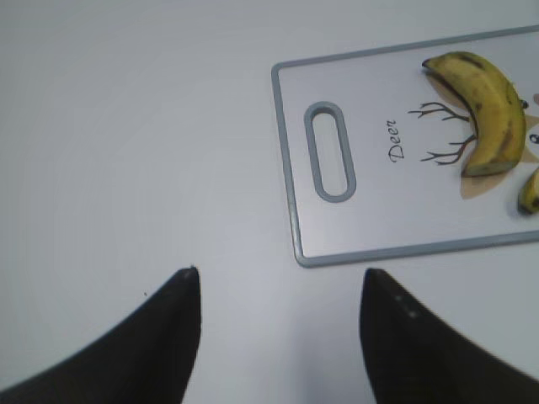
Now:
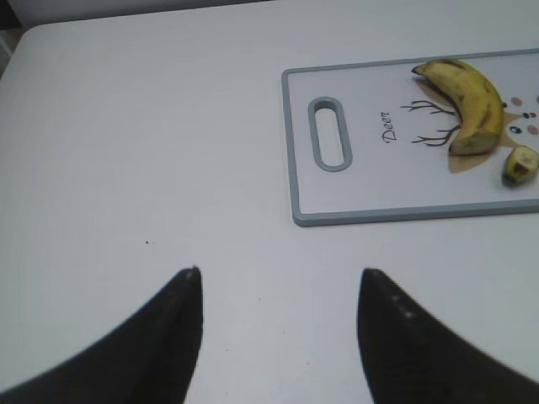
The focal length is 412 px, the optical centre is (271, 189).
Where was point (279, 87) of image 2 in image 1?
[270, 87]
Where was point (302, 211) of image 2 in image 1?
[304, 253]
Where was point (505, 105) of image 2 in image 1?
[526, 105]
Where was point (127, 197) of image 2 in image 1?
[120, 240]
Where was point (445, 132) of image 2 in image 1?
[458, 145]
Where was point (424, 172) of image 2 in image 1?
[434, 198]
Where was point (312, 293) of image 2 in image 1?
[321, 346]
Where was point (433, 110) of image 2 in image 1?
[445, 115]
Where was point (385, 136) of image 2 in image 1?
[391, 154]
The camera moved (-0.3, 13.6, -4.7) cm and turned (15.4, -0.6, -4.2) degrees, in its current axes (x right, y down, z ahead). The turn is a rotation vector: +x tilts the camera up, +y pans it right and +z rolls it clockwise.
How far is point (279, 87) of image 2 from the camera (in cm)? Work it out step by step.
In image 1: (270, 87)
Lens distortion: small
Without the rotation = (270, 87) rotated by (-15.4, 0.6, 4.2) degrees = (278, 200)
Shift in y = 200 - 87 = 113 px
Pixels from centre = 200 - 189 = 11 px
Depth = (focal length × move down - pixels from centre × move ahead) / shift = (412 × 13.6 - 11 × (-4.7)) / 113 = (5603.2 - (-51.7)) / 113 = 5654.9 / 113 = 50.0 cm
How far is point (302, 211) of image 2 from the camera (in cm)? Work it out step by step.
In image 1: (304, 253)
Lens distortion: small
Without the rotation = (304, 253) rotated by (-15.4, 0.6, 4.2) degrees = (302, 377)
Shift in y = 377 - 211 = 166 px
Pixels from centre = 377 - 189 = 188 px
Depth = (focal length × move down - pixels from centre × move ahead) / shift = (412 × 13.6 - 188 × (-4.7)) / 166 = (5603.2 - (-883.6)) / 166 = 6486.8 / 166 = 39.1 cm
